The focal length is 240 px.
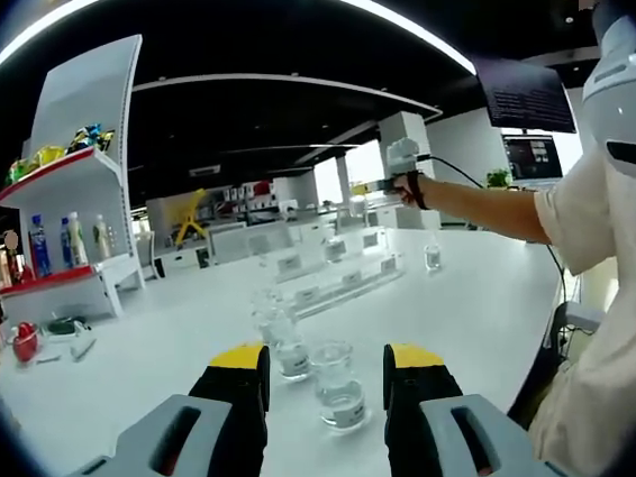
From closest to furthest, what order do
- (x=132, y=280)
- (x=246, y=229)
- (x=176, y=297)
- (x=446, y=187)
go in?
(x=446, y=187) → (x=176, y=297) → (x=132, y=280) → (x=246, y=229)

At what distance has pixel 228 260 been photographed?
1.211m

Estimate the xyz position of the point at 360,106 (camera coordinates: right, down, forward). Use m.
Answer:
(0.779, -2.489, 3.927)

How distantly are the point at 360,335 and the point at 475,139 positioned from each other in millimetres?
5352

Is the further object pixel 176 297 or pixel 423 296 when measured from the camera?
pixel 176 297

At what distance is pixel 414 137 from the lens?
13.720ft

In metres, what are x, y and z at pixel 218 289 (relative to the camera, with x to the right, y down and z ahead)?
(-0.332, 0.170, 0.734)

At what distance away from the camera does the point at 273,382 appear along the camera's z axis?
26.6cm

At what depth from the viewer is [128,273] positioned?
2.277 feet

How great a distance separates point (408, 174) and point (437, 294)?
0.847 feet

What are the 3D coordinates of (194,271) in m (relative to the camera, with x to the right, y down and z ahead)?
(-0.635, 0.171, 1.105)

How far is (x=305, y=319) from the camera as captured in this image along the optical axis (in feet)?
1.450

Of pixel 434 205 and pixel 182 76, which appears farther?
pixel 182 76

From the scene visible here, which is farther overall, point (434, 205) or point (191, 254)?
point (191, 254)

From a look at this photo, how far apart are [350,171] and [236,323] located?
17.007 feet

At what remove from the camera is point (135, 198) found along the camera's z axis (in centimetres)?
468.3

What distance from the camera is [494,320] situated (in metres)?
0.274

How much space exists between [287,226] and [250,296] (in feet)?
2.653

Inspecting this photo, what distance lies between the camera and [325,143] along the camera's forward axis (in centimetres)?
542.7

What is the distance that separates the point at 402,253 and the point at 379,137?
16.093 ft

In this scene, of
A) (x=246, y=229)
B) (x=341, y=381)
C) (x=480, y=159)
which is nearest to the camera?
(x=341, y=381)

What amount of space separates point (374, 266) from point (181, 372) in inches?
18.38

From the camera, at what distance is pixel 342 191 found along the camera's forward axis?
17.411 feet
